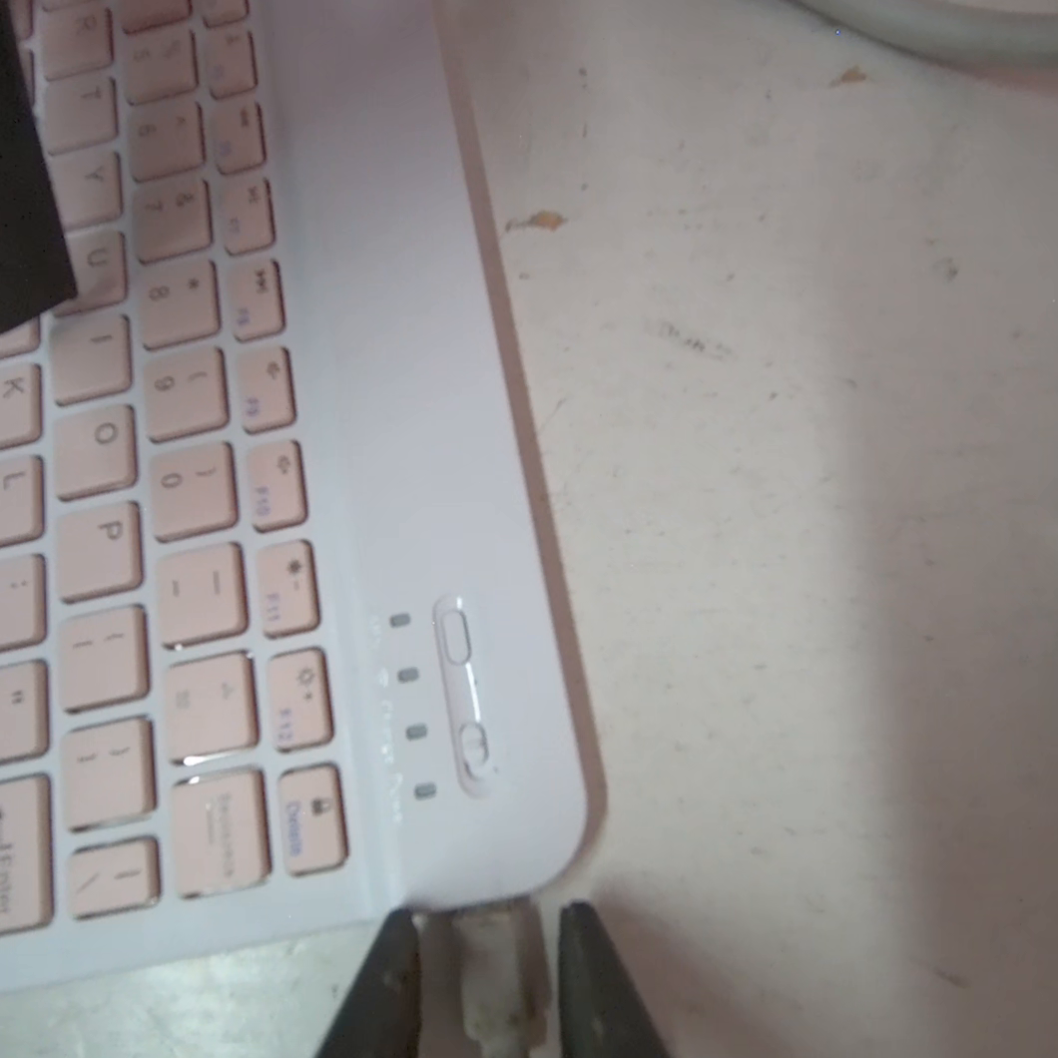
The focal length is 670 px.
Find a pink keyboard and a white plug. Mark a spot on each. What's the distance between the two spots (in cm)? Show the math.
Pink keyboard: pixel (399, 380), depth ≈ 11.7 cm
White plug: pixel (494, 984), depth ≈ 9.3 cm
Offset in the image plane ≈ 8.6 cm
Depth offset = 11.7 - 9.3 = 2.4 cm
Distance = √(offset in the image plane² + depth offset²) = √(8.6² + 2.4²) = 8.9 cm
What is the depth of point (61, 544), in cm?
11.6
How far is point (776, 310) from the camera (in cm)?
11.5
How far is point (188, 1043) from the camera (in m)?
0.098
